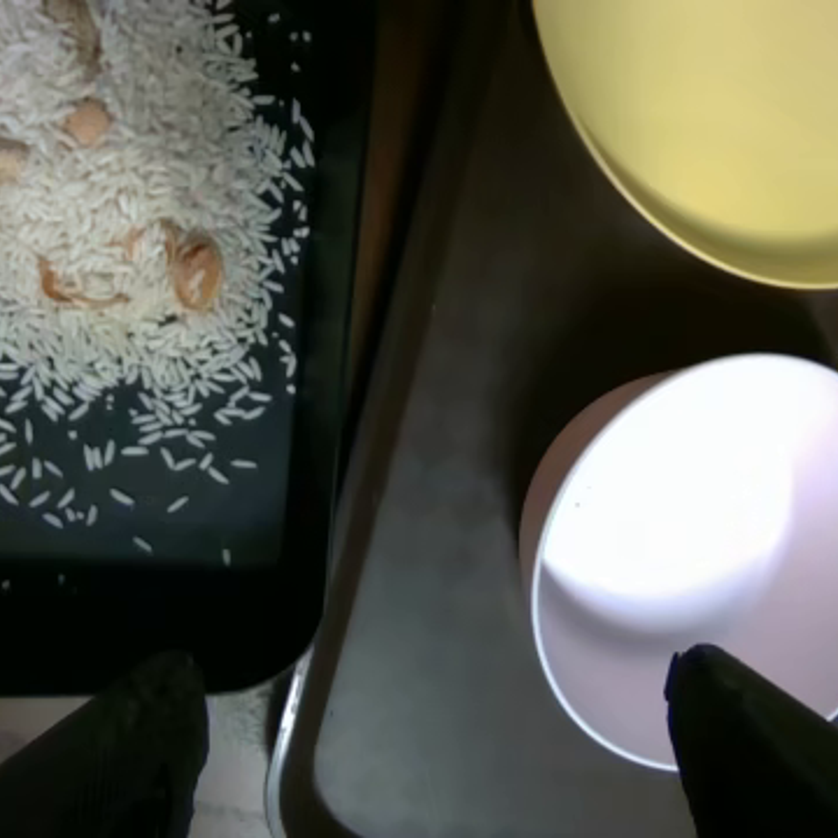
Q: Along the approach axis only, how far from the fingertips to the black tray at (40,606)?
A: 3.7 in along the approach axis.
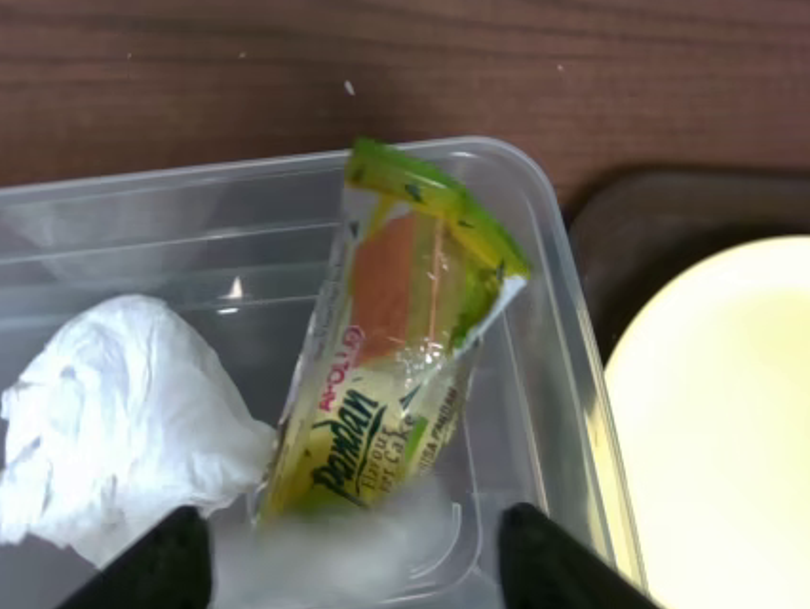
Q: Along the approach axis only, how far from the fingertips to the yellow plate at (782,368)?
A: 5.5 in along the approach axis.
